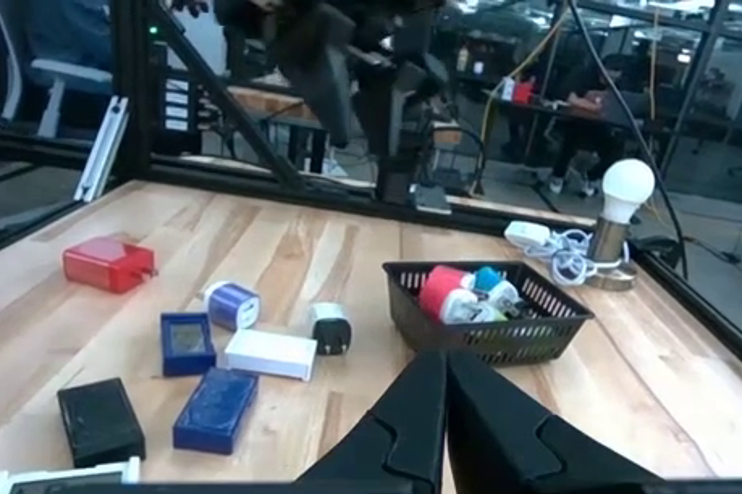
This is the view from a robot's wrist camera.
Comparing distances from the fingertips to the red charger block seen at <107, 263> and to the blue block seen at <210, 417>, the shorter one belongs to the blue block.
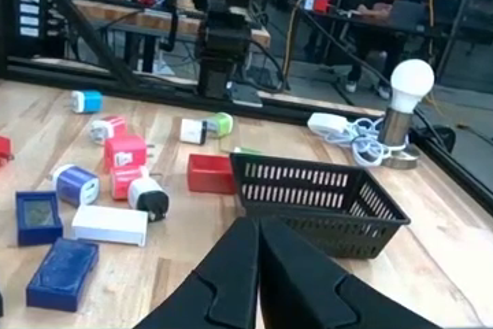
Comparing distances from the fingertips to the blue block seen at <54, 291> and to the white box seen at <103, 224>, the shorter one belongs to the blue block.
